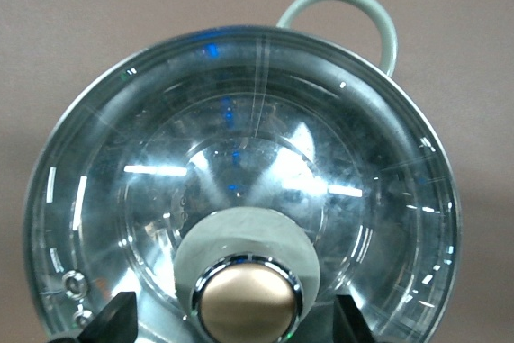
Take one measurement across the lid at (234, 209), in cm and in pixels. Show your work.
Real size ≈ 23.3 cm
Edge pixels: (26, 209), (457, 209)
Size in the image = 457 - 26 = 431 px
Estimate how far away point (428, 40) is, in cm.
31.0
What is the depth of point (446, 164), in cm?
18.5
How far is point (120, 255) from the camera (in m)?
0.220
